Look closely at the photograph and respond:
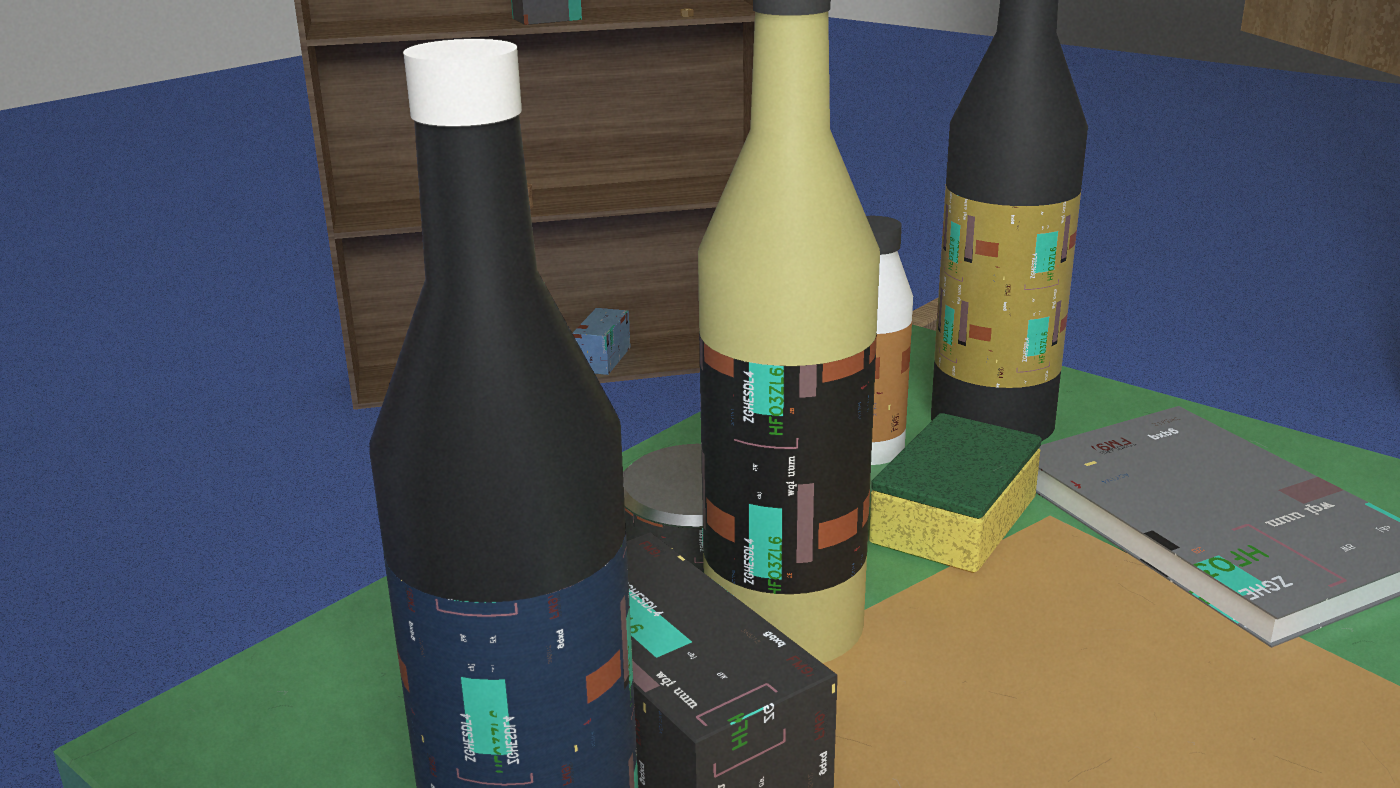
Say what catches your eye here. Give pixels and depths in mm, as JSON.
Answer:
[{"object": "sponge", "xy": [954, 491], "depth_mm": 658}]

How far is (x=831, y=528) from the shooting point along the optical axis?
566 mm

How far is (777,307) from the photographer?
1.699 ft

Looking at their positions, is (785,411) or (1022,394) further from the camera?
(1022,394)

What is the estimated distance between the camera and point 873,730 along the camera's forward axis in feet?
1.813

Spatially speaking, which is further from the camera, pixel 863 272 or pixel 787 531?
pixel 787 531

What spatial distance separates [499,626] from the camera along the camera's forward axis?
383 millimetres

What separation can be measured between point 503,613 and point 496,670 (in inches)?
0.81

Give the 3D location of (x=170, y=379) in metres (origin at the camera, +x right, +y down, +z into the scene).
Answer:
(-0.967, -0.026, 2.387)

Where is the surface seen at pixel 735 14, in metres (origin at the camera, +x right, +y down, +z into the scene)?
(0.058, -0.621, 2.139)

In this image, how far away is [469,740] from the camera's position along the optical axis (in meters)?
0.403

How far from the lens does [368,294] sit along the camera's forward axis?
234.8 centimetres

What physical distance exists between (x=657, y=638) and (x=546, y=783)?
9.5 centimetres

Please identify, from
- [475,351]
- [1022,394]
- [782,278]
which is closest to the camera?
[475,351]

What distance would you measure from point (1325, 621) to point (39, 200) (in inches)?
139.10

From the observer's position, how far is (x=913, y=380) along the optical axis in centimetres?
87.1

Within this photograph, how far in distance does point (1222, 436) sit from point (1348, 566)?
138mm

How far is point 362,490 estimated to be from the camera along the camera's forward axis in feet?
6.562
